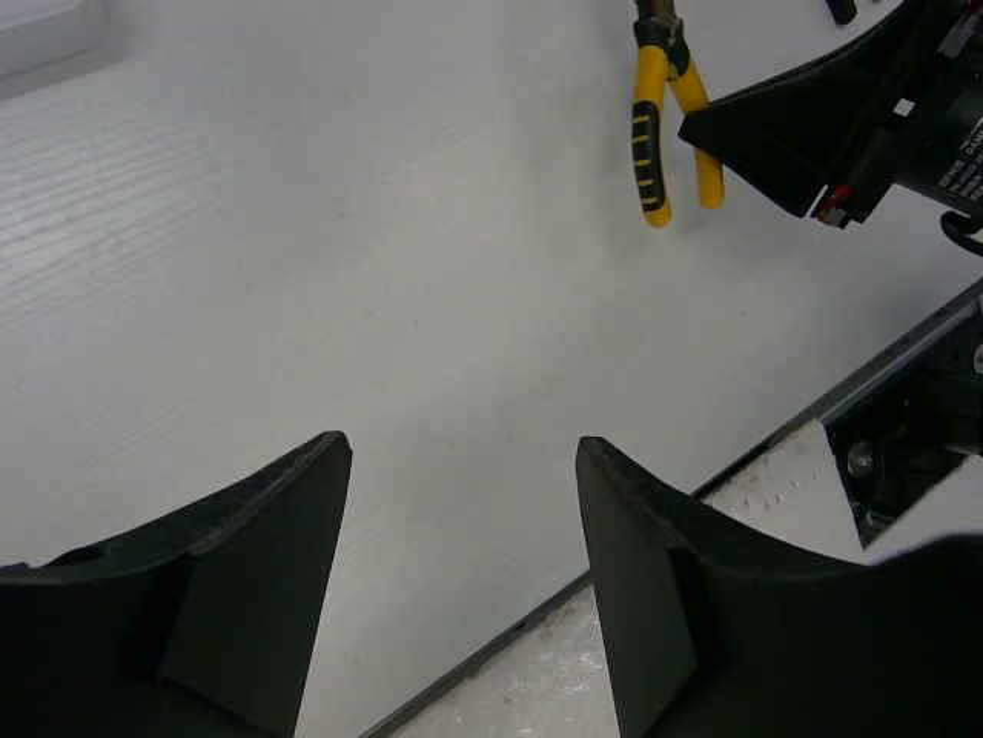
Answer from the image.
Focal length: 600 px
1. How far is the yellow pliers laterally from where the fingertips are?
From here, 9.1 cm right.
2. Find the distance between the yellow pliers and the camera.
It's about 28.8 cm away.
